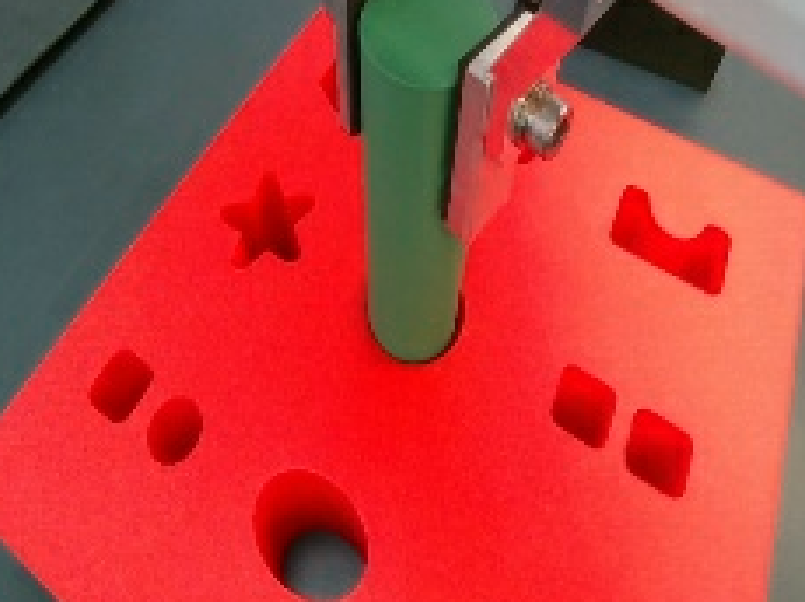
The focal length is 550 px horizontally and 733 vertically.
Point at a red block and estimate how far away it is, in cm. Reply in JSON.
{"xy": [603, 526], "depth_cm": 16.2}
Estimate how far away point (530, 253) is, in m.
0.207
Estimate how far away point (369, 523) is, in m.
0.165
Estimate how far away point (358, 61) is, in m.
0.139
